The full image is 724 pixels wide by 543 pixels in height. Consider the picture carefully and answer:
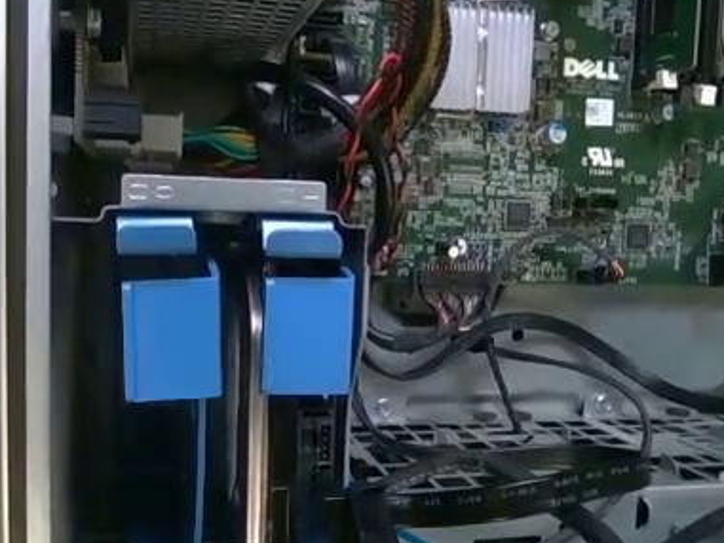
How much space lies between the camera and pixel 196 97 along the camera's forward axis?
0.28m

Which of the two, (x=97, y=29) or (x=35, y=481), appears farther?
(x=97, y=29)

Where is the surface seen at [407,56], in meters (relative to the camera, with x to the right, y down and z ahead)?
(0.014, -0.067, 0.239)

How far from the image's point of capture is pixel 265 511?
0.565 ft

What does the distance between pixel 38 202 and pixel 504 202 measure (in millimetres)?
226

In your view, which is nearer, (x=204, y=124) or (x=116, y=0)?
(x=116, y=0)

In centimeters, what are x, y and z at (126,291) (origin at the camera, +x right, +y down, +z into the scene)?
(-4.9, 0.4, 15.3)

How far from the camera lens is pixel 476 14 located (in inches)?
12.22

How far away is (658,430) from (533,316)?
6.9 cm

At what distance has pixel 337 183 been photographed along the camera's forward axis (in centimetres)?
25.7

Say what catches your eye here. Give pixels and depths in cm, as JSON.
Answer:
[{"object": "disk", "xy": [177, 338], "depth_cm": 15.7}]

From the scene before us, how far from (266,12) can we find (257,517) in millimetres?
135

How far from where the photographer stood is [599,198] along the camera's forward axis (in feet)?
1.11

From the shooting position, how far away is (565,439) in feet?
1.03

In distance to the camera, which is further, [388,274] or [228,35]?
[388,274]

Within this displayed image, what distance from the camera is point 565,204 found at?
1.098 ft

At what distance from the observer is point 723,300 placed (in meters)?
0.37

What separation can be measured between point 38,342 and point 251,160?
4.55 inches
